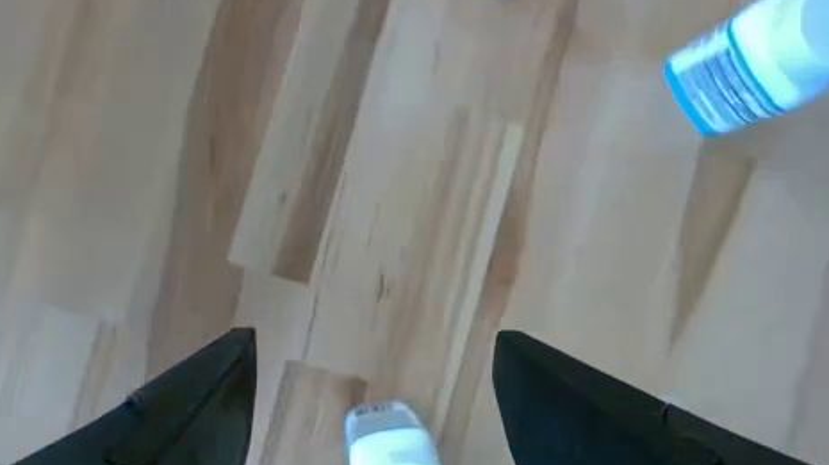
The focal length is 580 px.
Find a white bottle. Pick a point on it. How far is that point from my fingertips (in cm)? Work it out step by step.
Where the fingertips would meet: at (387, 358), depth ≈ 11.0 cm
White bottle: at (812, 32), depth ≈ 22.5 cm
Ahead = object depth − fingertip depth = 22.5 − 11.0 = 11.5 cm
Right of the fingertips ≈ 17.8 cm
Down from the fingertips ≈ -10.8 cm
Distance = √(ahead² + right² + down²) = √(11.5² + 17.8² + (-10.8)²) = 23.8 cm
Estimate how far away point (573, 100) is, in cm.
30.6
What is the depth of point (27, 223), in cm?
30.1
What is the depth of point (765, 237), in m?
0.303
